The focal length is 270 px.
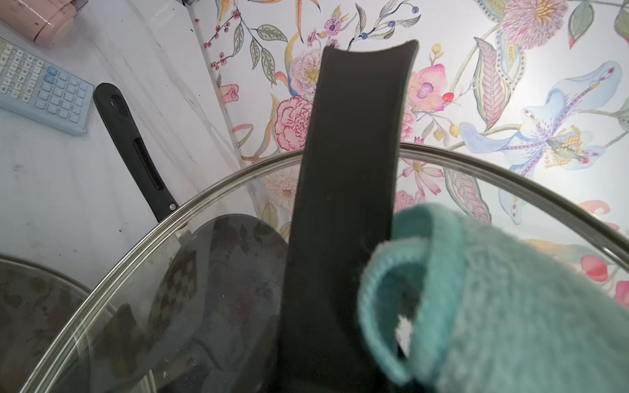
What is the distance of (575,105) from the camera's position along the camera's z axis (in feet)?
1.35

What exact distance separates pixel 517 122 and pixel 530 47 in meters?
0.12

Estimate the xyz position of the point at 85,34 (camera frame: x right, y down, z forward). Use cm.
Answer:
(-34.7, -23.1, 40.8)

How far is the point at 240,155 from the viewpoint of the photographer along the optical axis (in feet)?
2.21

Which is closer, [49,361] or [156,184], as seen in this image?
[49,361]

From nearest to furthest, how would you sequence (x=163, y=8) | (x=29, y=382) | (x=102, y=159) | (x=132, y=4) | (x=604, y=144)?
(x=29, y=382) < (x=102, y=159) < (x=604, y=144) < (x=132, y=4) < (x=163, y=8)

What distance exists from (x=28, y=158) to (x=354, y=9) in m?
0.56

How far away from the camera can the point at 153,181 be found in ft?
1.06

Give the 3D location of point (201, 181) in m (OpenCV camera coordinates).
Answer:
(-0.209, -0.028, 0.506)

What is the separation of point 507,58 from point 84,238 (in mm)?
671

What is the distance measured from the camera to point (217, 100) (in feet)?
2.20

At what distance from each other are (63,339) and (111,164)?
0.30 m

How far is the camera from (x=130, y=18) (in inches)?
19.39

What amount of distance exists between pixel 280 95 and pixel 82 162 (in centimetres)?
39.2

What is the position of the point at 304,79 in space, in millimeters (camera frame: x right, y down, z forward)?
(-21, -249, 597)

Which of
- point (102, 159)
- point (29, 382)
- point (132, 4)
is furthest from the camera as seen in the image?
point (132, 4)

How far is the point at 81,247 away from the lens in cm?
32.4

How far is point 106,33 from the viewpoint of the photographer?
440mm

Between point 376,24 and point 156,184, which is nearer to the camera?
point 156,184

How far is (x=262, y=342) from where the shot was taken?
0.262 feet

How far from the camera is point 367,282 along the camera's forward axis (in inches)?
2.92

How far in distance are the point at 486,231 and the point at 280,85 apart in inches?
24.53
